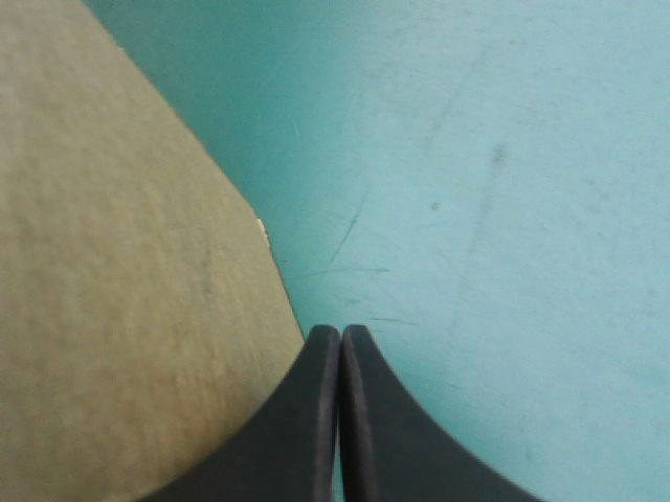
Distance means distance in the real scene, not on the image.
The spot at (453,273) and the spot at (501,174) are 2 in apart.
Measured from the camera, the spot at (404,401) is 3 in away.
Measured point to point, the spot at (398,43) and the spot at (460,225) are 4 in apart.
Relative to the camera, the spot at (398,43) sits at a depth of 10 in.
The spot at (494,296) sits 9 in from the camera.
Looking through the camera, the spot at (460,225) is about 9 in away.
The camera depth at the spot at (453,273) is 9 in.
